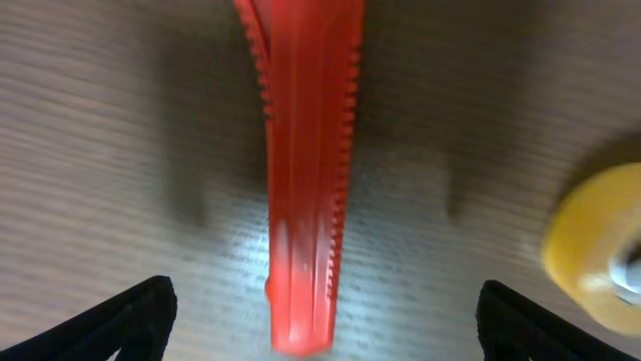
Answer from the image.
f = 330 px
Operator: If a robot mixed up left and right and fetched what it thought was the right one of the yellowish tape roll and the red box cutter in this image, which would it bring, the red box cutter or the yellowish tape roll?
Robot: The red box cutter.
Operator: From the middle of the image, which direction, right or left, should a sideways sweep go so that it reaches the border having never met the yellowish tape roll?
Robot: Left.
